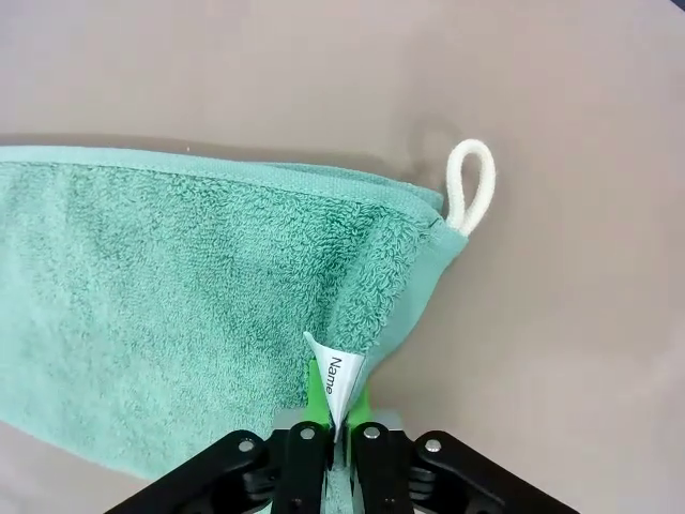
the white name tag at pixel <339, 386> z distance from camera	116 mm
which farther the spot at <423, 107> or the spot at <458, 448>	the spot at <423, 107>
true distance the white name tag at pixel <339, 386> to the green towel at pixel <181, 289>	67 mm
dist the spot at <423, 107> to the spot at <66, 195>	143 mm
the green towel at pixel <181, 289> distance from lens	133 mm
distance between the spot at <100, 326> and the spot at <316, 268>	97 mm
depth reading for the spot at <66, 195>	125 mm
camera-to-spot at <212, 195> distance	124 mm
